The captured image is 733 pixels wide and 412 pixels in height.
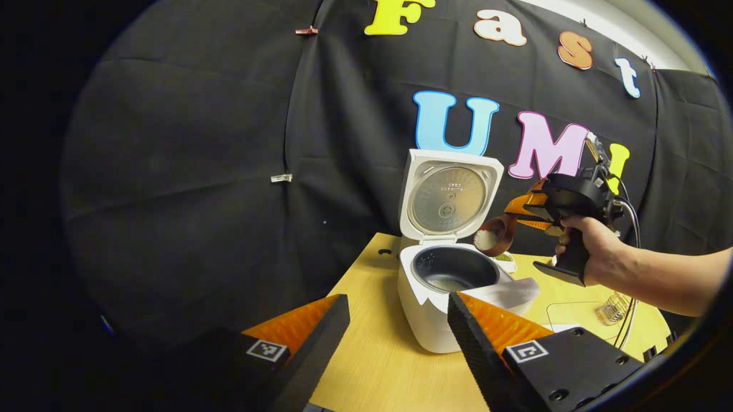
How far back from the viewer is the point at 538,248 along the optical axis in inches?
31.10

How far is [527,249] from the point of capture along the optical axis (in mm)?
803

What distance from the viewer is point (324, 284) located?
111.3 centimetres

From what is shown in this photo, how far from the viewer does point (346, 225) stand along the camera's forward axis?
99.6 cm

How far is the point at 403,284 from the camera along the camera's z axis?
490 mm

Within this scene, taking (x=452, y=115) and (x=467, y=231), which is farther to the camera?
(x=452, y=115)

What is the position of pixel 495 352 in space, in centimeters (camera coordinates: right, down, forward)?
(5.2, 7.4, 6.8)

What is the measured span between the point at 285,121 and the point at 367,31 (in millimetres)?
552

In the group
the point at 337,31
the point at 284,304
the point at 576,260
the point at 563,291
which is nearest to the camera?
the point at 576,260

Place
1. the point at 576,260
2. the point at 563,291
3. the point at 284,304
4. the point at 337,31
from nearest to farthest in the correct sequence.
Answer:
the point at 576,260 → the point at 563,291 → the point at 337,31 → the point at 284,304

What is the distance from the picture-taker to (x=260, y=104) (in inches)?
27.02

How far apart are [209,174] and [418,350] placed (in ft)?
2.506

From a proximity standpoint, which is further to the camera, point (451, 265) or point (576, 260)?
point (451, 265)

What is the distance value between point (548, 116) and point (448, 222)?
0.671 m

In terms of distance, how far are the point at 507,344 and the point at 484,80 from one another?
0.927 m

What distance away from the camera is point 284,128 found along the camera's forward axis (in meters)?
0.833

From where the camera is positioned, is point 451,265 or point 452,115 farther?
point 452,115

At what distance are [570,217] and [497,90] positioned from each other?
69.1 cm

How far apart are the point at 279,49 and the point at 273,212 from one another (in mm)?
736

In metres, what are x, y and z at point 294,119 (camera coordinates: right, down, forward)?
(-0.302, -0.390, 0.841)

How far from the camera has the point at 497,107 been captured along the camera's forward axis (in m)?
0.684

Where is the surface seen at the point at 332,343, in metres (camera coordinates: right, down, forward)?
(-0.023, 0.090, 0.110)

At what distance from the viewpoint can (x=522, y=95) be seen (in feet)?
2.082
